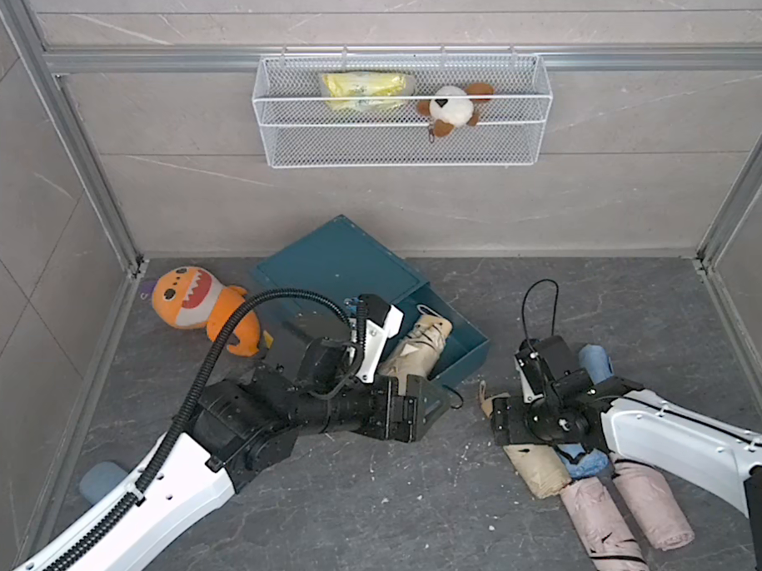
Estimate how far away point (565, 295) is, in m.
1.18
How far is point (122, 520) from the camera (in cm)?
44.3
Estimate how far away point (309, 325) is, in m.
0.53
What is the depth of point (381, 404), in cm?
61.3
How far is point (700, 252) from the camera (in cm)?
126.8
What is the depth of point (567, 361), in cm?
73.5
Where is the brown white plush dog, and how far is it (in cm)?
(451, 106), 87.0 cm
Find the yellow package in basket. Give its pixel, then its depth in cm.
(343, 89), 85.4 cm
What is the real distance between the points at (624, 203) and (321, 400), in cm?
85.5
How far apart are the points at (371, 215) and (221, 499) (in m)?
0.79
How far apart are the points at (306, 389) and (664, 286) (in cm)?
87.8
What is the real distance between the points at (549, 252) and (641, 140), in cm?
29.1
